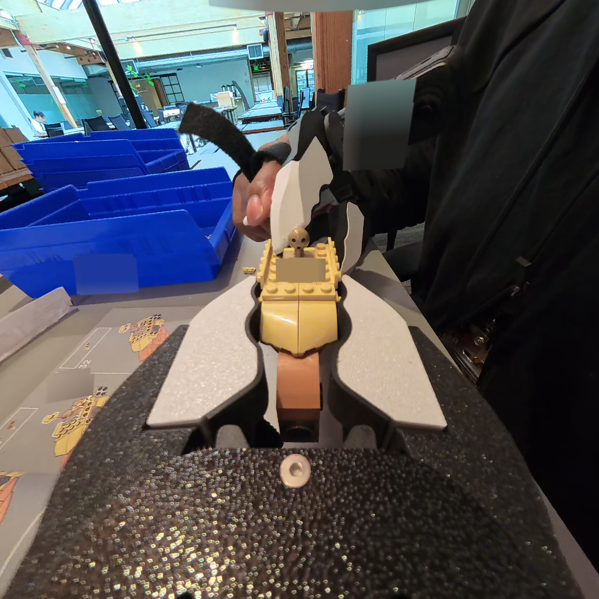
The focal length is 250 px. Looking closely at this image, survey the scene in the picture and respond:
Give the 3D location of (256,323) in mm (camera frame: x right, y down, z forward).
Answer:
(-17, 10, 102)

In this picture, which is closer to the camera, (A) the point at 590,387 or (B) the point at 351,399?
(B) the point at 351,399

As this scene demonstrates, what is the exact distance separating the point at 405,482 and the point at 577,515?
221 millimetres

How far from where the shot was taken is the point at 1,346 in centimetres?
26.4

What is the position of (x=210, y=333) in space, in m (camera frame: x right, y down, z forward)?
(-0.031, 0.012, 0.088)

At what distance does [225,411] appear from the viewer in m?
0.06

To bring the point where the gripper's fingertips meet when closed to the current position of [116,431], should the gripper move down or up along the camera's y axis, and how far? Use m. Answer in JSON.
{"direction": "down", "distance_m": 0.042}

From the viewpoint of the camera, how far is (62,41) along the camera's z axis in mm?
4865

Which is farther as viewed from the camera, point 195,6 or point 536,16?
point 195,6

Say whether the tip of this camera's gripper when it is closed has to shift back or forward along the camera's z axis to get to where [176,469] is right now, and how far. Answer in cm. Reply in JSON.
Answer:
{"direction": "back", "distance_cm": 9.4}

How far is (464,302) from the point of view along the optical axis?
0.25 metres

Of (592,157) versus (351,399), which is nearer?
(351,399)

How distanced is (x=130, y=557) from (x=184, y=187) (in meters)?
0.50

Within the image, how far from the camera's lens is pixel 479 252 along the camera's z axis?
0.23 meters

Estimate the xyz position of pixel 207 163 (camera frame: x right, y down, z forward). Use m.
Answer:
(-0.489, -0.722, 1.332)

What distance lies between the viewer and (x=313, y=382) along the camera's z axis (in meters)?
0.09

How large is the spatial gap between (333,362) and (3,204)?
276.0 cm

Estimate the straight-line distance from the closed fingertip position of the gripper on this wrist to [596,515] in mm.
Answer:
232

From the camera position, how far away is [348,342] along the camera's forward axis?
0.08m

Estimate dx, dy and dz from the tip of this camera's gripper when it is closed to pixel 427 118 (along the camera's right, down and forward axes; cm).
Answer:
(9.0, -11.5, 3.2)

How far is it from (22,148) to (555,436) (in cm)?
97.0

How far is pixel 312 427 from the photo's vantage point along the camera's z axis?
0.10 meters

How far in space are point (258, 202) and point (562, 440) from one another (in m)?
0.25

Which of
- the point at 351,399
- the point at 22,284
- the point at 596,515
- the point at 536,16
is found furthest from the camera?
the point at 22,284

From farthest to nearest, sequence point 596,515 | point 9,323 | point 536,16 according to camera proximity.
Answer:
point 9,323, point 536,16, point 596,515

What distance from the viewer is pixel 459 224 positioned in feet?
0.87

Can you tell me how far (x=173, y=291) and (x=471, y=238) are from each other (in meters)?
0.35
